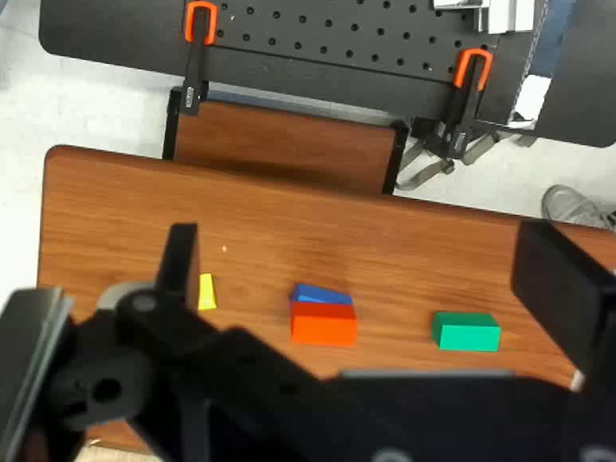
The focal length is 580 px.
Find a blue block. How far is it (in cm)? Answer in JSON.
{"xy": [309, 293], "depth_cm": 61.4}
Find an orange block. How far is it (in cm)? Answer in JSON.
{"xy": [323, 323], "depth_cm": 58.5}
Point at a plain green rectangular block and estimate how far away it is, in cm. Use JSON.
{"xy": [464, 331], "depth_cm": 60.2}
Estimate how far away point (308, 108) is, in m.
1.32
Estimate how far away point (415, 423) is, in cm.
8.4
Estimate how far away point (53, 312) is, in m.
0.11
